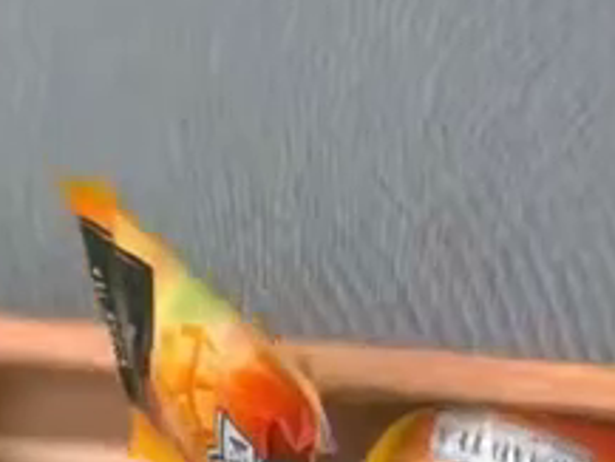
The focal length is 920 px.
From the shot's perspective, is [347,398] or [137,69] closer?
[347,398]

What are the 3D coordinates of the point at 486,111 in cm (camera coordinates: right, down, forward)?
(4.4, -2.9, 24.0)

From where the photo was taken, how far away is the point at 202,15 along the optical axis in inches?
9.79

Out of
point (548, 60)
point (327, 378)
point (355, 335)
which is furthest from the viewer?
point (548, 60)

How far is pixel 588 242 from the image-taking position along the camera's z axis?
0.755ft

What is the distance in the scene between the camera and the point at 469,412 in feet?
0.584

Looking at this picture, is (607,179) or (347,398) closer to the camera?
(347,398)

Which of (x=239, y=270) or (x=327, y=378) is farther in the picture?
(x=239, y=270)

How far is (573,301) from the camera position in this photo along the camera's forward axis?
226 mm

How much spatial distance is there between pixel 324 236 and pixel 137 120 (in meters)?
0.058

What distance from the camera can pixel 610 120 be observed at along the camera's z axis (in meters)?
0.239

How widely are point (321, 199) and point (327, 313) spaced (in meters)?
0.029

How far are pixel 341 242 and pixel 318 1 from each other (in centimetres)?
6.5

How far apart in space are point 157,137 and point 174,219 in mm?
23

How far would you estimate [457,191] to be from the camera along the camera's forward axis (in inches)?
9.22

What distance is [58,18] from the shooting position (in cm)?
24.9

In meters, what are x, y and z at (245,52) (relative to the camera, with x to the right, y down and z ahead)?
(-0.017, -0.046, 0.246)

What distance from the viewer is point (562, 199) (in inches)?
9.19

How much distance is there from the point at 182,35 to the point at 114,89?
2.3 cm

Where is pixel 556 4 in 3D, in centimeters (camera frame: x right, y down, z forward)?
(6.2, -5.7, 24.8)

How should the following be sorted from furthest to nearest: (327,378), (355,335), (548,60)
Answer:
(548,60), (355,335), (327,378)

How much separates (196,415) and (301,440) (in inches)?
0.63

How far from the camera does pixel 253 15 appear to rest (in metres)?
0.248
